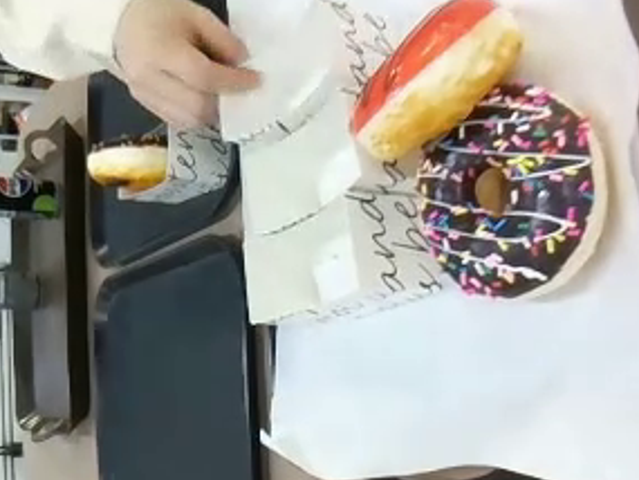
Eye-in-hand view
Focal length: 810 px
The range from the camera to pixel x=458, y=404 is 39.4 centimeters.
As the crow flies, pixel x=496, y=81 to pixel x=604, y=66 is 4.6 centimeters.
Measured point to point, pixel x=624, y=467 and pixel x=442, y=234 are 12.9 centimeters apart.
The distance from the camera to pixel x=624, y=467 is 29.3 centimeters.
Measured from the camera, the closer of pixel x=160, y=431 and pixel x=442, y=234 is pixel x=442, y=234.
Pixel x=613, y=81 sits 31.3 centimeters from the camera.
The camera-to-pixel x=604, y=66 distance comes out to 31.9 centimeters.
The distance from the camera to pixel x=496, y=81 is 33.1 centimeters.
